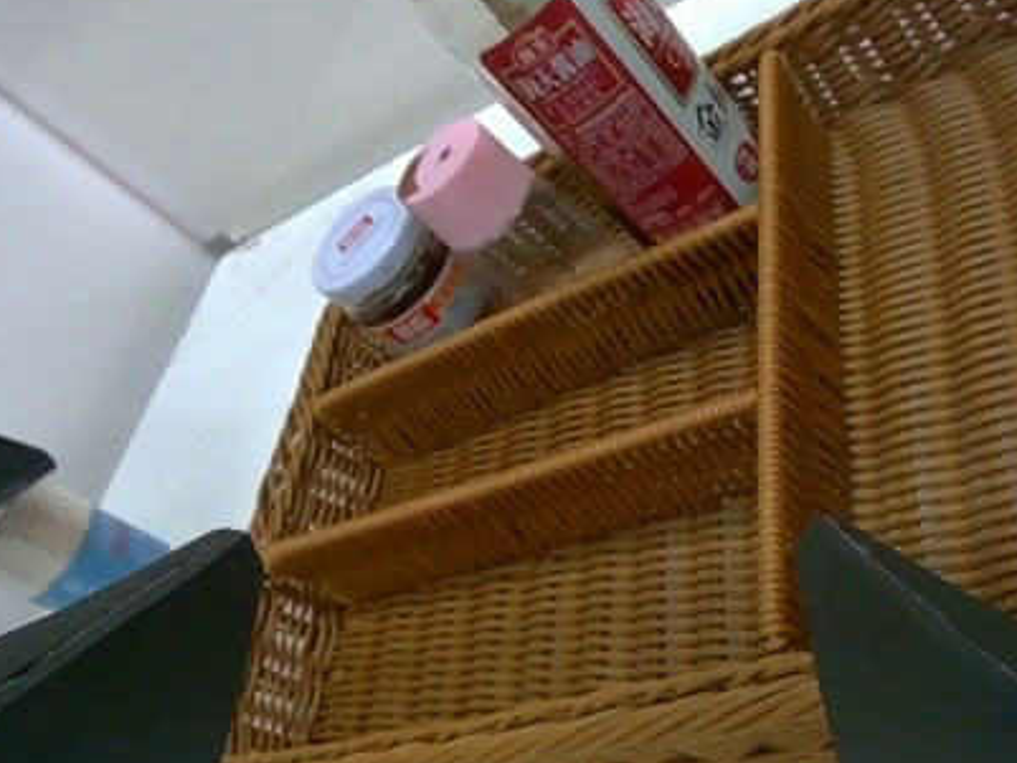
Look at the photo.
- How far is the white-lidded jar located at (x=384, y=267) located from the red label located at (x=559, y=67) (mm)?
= 148
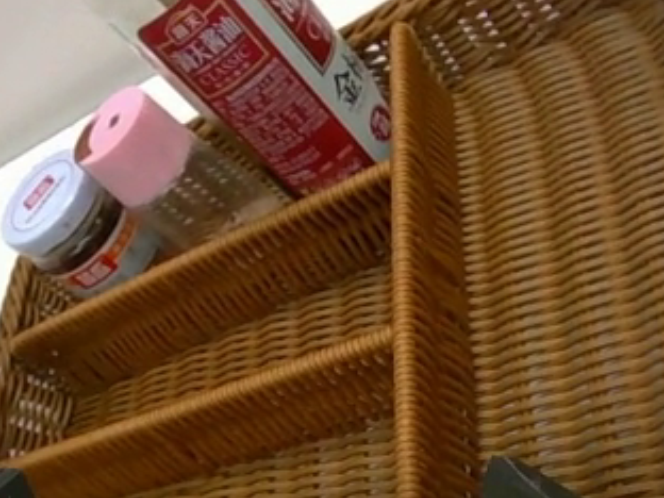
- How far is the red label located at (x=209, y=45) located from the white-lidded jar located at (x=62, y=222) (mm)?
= 147
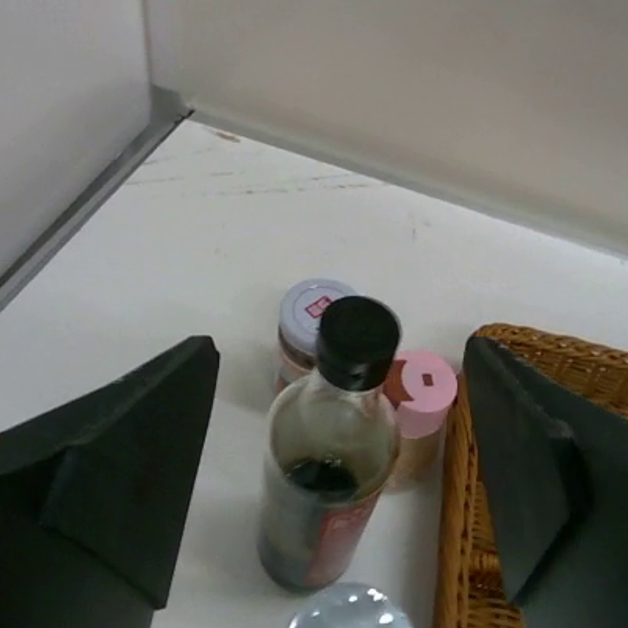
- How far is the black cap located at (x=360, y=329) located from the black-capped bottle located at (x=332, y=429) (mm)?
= 65
